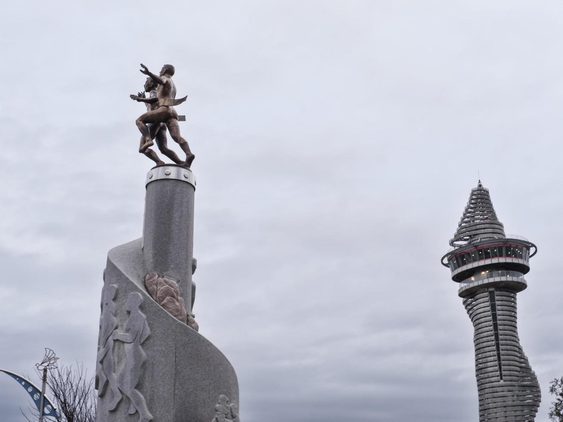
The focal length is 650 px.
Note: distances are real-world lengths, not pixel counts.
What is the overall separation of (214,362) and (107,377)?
2.01m

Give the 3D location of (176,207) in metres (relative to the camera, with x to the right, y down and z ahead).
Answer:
(-2.25, -0.08, 13.98)

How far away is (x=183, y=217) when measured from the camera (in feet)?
45.9

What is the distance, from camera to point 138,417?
11.6m

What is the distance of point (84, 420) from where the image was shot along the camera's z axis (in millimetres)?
21938

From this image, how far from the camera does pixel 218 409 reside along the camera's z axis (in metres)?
11.9

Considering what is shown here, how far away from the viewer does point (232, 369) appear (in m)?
12.6

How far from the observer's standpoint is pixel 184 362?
39.1ft

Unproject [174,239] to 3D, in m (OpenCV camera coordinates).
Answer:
(-2.26, 0.61, 13.74)

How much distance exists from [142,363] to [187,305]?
1996 mm

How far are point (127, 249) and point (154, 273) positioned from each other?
100cm

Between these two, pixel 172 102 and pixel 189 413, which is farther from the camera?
pixel 172 102

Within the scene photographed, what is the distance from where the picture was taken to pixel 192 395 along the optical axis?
11828 mm

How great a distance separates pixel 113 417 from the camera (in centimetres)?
1181

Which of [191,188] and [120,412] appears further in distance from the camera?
[191,188]

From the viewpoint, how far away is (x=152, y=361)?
38.8ft

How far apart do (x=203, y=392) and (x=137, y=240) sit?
403 cm

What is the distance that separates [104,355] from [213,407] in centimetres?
228

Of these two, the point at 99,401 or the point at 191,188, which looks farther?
the point at 191,188

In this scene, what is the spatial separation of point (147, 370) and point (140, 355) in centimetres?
29

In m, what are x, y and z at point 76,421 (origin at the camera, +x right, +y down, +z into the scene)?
(-6.84, 7.02, 21.61)
